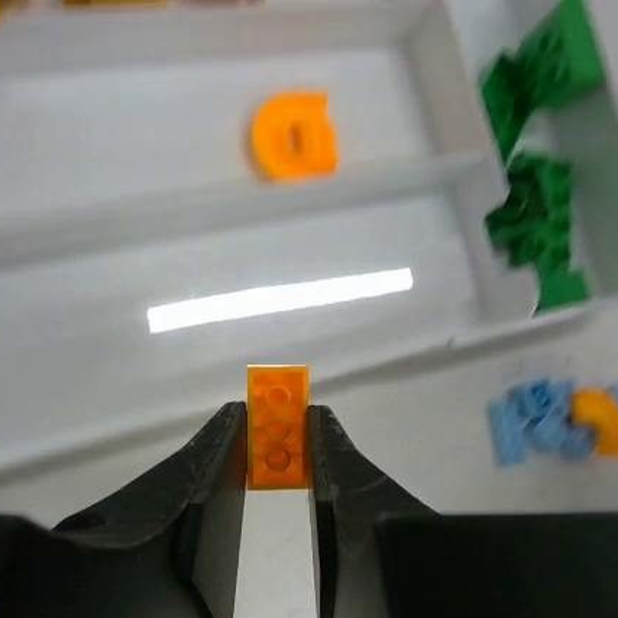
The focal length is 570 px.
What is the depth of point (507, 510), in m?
0.283
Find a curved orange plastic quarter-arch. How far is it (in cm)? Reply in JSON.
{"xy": [294, 144], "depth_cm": 26.1}
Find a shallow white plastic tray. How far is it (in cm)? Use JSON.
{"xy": [71, 261], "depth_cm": 23.1}
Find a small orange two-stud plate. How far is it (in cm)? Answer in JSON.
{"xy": [278, 390], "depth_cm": 14.8}
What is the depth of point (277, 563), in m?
0.243
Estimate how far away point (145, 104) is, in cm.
25.0
